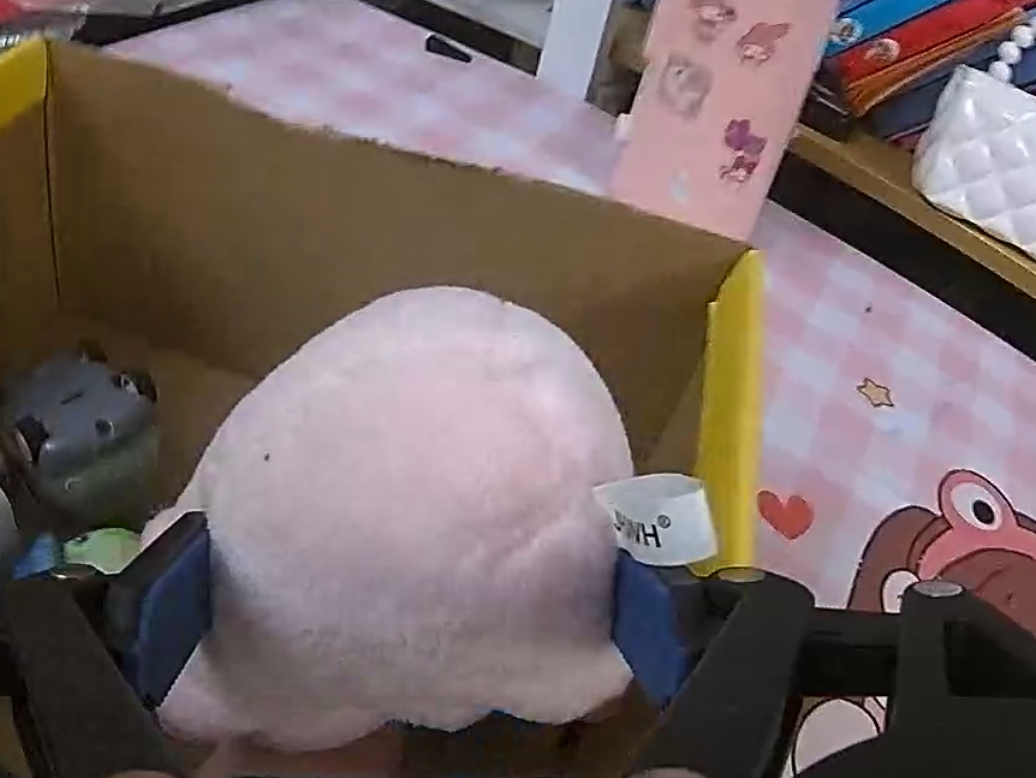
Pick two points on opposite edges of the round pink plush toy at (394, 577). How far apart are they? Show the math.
Real span ≈ 6.8 cm
Endpoints: (370, 303), (408, 726)
Span in pixels = sqrt((408 - 370)^2 + (726 - 303)^2) = 425 px
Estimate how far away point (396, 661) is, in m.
0.121
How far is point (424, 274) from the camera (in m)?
0.287
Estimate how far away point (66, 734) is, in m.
0.063
